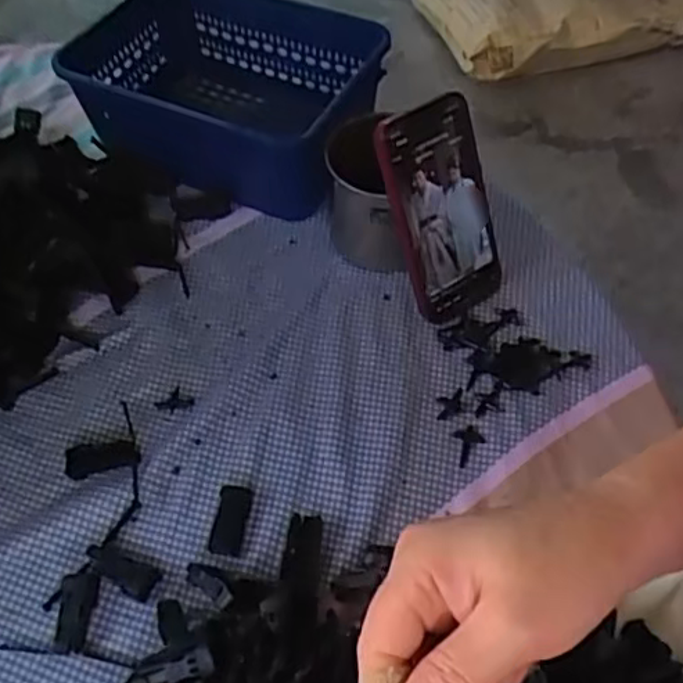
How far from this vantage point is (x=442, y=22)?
2222 millimetres

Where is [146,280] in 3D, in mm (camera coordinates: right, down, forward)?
(-158, -49, 640)

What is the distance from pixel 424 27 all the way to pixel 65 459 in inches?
79.00

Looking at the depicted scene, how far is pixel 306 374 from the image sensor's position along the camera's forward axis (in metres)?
0.593

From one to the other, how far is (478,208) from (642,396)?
0.185 meters

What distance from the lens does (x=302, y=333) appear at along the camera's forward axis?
2.015 feet

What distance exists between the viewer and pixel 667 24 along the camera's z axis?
224.1cm

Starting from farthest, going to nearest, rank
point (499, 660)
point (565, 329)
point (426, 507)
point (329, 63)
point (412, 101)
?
point (412, 101)
point (329, 63)
point (565, 329)
point (426, 507)
point (499, 660)

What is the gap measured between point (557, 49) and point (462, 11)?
1.003 ft

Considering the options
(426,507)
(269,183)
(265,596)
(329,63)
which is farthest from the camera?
(329,63)

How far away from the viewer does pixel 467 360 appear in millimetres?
591

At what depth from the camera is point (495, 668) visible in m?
0.244

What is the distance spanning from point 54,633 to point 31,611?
2.2 cm

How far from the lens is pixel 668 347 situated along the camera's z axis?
5.555 ft

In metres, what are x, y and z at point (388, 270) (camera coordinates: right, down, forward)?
(0.039, -0.058, 0.642)

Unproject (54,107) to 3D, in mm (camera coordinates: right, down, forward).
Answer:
(-289, -236, 801)

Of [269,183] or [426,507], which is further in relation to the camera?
[269,183]

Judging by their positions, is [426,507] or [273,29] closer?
[426,507]

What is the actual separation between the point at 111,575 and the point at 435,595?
30.3cm

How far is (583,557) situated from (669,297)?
5.276 ft

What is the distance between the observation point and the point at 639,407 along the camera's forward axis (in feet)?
1.847

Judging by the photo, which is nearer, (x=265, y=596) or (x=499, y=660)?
(x=499, y=660)

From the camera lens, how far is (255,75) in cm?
79.8
